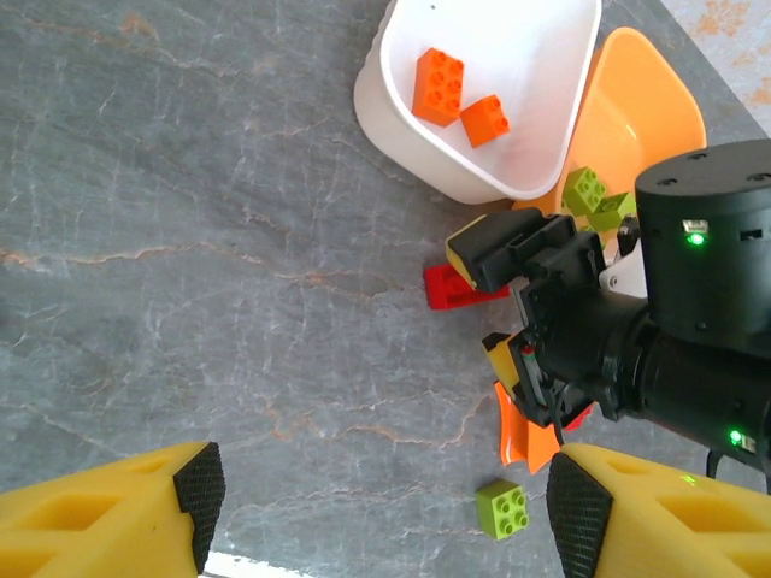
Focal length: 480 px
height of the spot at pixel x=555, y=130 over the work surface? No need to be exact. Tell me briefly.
Its height is 5 cm.
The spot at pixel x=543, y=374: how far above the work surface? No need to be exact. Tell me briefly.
Its height is 10 cm.
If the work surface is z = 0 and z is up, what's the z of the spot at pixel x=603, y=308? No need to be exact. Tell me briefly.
It's 14 cm up.
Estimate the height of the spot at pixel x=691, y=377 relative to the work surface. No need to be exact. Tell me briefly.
Its height is 19 cm.
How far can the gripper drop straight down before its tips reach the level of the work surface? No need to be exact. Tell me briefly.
I'd estimate 21 cm.
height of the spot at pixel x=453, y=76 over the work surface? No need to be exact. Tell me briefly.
Its height is 2 cm.
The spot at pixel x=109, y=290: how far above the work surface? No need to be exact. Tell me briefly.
Its height is 0 cm.
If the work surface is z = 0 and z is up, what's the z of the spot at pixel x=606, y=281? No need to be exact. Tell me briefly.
It's 13 cm up.
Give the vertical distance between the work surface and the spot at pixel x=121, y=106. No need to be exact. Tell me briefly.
Its height is 0 cm.
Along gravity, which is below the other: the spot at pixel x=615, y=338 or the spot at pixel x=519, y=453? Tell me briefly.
The spot at pixel x=519, y=453 is lower.
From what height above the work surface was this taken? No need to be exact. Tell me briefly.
The camera is at 29 cm.
